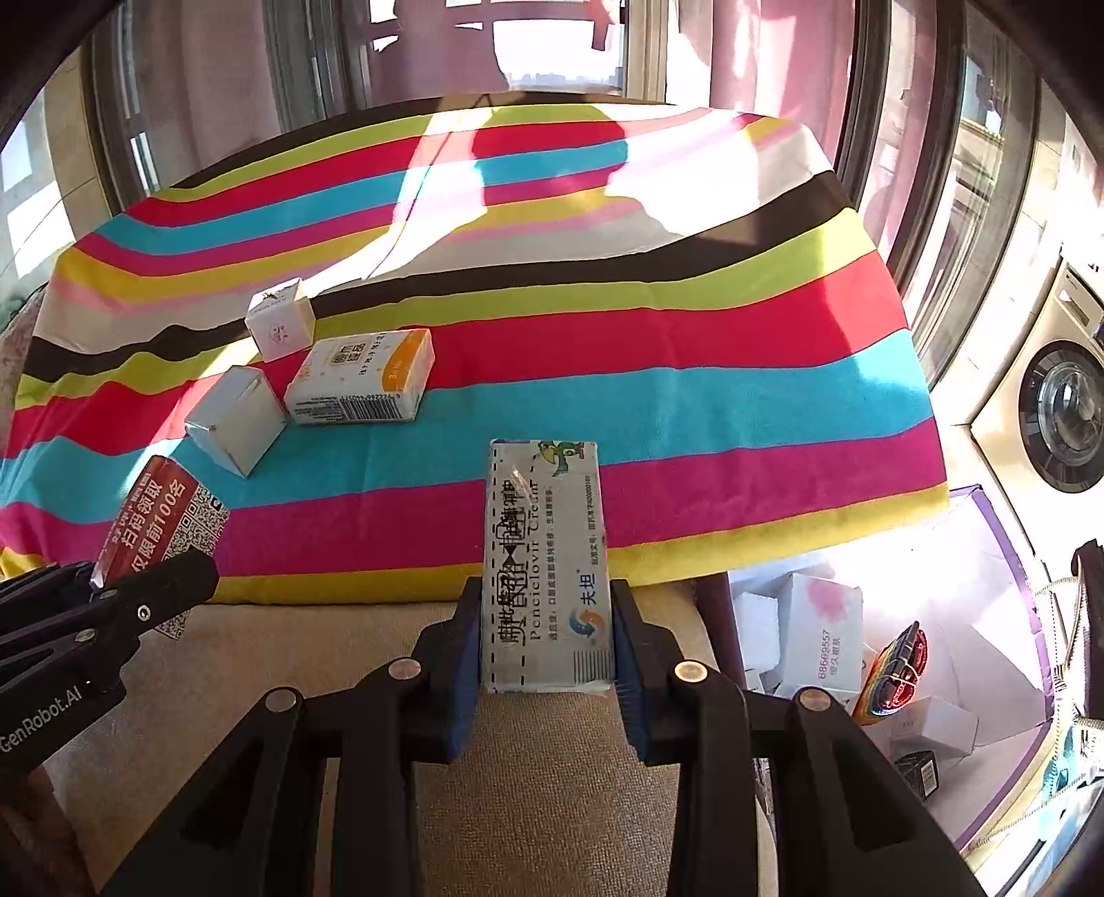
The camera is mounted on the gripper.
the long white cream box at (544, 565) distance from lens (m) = 0.105
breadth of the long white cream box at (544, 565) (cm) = 3.1
